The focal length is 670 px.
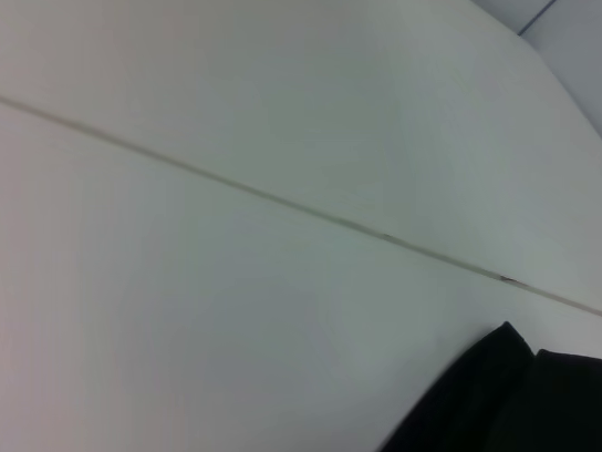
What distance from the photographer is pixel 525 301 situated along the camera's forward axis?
17.24 inches

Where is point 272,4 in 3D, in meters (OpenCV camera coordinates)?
(-0.020, -0.156, 0.481)

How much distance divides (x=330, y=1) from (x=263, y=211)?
310mm

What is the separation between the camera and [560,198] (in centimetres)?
63.3

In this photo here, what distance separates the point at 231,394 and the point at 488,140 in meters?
0.44

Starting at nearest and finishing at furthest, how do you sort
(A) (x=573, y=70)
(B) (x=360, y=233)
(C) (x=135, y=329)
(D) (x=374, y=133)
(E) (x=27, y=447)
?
1. (E) (x=27, y=447)
2. (C) (x=135, y=329)
3. (B) (x=360, y=233)
4. (D) (x=374, y=133)
5. (A) (x=573, y=70)

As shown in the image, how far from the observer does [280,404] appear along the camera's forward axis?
244 mm

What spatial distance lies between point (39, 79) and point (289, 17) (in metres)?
0.25

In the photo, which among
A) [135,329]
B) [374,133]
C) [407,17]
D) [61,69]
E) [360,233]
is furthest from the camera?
[407,17]

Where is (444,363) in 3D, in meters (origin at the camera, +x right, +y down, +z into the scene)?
(0.070, 0.068, 0.331)

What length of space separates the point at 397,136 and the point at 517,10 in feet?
2.25

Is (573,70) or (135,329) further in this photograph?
(573,70)

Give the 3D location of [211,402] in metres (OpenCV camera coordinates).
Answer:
(-0.030, 0.059, 0.225)

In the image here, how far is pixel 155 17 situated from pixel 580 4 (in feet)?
2.79

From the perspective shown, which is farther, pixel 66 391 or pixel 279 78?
pixel 279 78

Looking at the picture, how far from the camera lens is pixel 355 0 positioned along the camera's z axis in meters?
0.61

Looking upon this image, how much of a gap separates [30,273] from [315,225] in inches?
6.11

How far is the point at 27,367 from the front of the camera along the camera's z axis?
19.2cm

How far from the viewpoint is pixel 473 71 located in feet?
2.38

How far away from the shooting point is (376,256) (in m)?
0.35

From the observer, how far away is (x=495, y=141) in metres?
0.62

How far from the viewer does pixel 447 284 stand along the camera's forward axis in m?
0.39
